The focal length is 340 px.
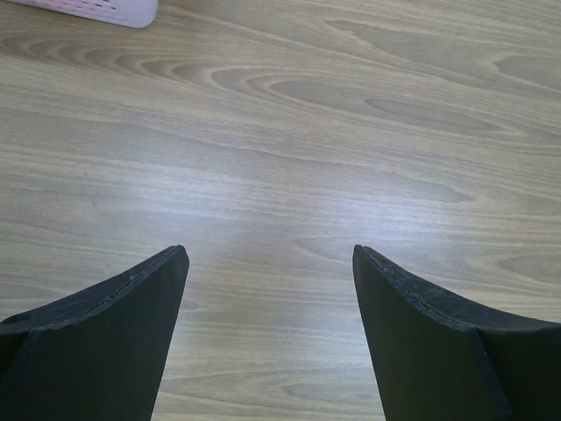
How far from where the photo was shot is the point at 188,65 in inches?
12.38

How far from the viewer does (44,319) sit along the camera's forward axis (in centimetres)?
7.2

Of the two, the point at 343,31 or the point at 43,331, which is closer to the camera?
the point at 43,331

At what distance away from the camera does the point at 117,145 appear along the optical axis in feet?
0.986

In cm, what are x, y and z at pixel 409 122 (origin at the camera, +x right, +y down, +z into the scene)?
(12.8, -9.4, 34.5)

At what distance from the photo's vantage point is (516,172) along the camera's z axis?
36.1 centimetres

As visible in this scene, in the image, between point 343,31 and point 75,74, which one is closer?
point 75,74

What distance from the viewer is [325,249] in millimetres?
324

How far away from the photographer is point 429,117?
34.9 cm

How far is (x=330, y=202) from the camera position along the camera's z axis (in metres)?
0.327

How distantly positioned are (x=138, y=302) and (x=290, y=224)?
0.226m

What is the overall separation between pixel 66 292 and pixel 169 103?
18.6 centimetres

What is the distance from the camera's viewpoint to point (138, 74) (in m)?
0.307

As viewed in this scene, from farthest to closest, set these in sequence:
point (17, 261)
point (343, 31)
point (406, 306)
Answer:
point (343, 31) → point (17, 261) → point (406, 306)

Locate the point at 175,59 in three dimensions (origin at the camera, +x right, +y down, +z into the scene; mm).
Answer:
(-99, -144, 313)

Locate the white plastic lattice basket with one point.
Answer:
[96,9]

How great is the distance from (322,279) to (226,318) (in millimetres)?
94

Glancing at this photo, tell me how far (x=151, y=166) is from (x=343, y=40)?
0.731 ft
